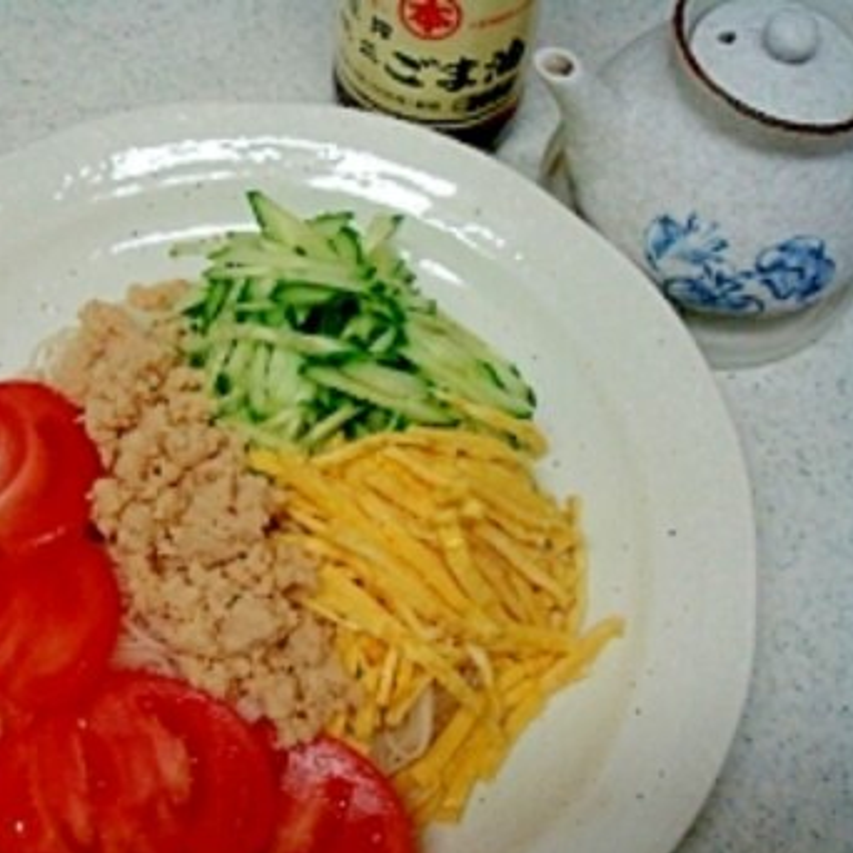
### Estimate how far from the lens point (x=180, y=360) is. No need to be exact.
63 centimeters

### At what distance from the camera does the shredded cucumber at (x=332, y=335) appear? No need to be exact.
63 centimeters

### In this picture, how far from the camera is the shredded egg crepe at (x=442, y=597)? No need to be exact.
59 centimeters

